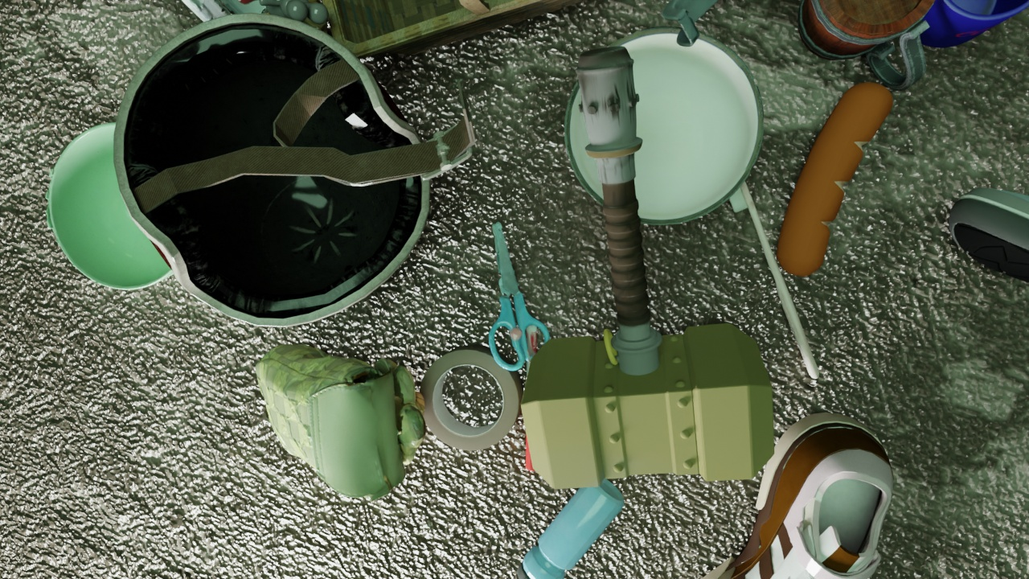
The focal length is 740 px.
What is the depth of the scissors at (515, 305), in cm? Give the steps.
Opposite edges: (492, 225), (545, 343)
Physical size parallel to the image plane ≈ 11.7 cm
Size in pixels = √((545 - 492)² + (343 - 225)²) = 129 px
Depth = focal length · physical size / size in pixels = 740 · 11.7 / 129 = 67.1 cm
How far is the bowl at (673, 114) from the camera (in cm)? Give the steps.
Opposite edges: (564, 126), (762, 126)
Physical size parallel to the image plane ≈ 16.3 cm
Size in pixels = 762 - 564 = 198 px
Depth = focal length · physical size / size in pixels = 740 · 16.3 / 198 = 60.9 cm
